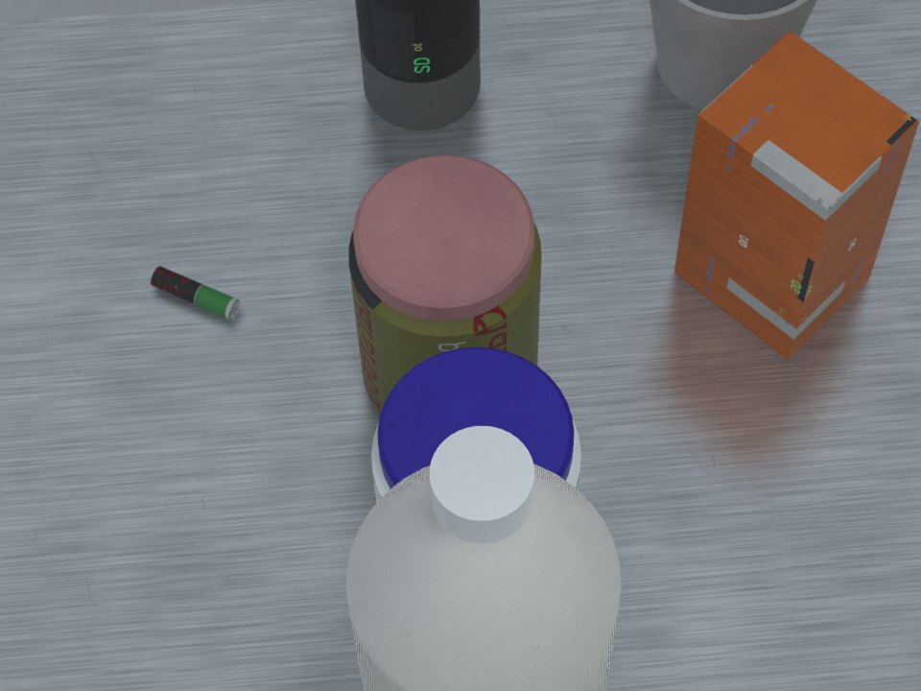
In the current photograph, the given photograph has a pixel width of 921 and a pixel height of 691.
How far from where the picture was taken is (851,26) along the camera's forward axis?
1.034 meters

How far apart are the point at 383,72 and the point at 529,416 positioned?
27.9 cm

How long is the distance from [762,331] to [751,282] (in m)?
0.034

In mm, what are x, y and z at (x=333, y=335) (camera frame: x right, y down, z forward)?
(-61, -5, 948)

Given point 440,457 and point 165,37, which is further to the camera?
point 165,37

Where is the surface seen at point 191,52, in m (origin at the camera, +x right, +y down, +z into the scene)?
(-0.140, -0.152, 1.032)

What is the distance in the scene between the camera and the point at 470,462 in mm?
570

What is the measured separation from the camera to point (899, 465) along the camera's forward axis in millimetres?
910

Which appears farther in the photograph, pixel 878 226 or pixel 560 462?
pixel 878 226

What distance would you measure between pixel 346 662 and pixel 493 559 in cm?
30.1

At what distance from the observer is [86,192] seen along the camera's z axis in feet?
3.250

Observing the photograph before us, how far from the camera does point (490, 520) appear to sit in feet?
1.841

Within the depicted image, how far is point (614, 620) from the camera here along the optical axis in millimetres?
629

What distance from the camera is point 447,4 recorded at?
3.033ft

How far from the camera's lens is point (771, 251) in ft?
2.890

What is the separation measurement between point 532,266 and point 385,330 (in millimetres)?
68

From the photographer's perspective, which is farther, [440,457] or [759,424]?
[759,424]
